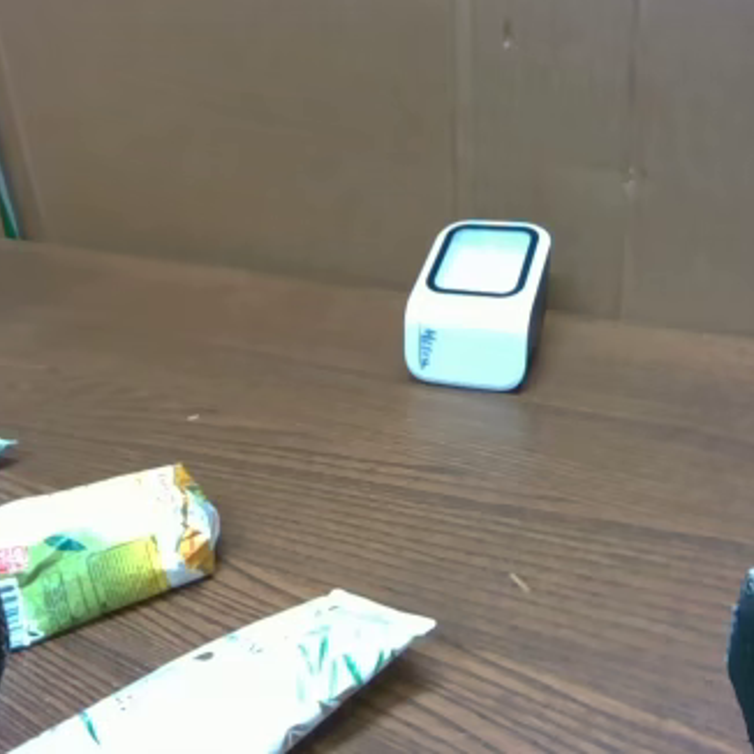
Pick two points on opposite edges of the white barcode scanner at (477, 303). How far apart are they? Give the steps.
Physical size ≈ 9.5 cm
Edges: (409, 298), (543, 309)
Size in the image = √((543 − 409)² + (309 − 298)²) = 134 px
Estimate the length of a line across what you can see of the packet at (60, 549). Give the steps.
Physical size ≈ 6.4 cm
Edges: (40, 498), (87, 619)
Size in the image = √((87 − 40)² + (619 − 498)²) = 130 px
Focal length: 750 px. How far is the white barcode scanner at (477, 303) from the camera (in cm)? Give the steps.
Depth = focal length × physical size ÷ size in the image = 750 × 9.5 ÷ 134 = 53.2 cm
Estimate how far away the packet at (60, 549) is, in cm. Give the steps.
Depth = focal length × physical size ÷ size in the image = 750 × 6.4 ÷ 130 = 36.9 cm
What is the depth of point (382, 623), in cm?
30.2
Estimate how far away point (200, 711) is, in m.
0.26
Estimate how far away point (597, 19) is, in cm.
55.6
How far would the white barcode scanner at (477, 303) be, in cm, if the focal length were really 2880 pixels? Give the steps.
Depth = focal length × physical size ÷ size in the image = 2880 × 9.5 ÷ 134 = 204.2 cm
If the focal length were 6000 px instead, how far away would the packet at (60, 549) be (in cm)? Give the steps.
Depth = focal length × physical size ÷ size in the image = 6000 × 6.4 ÷ 130 = 295.4 cm
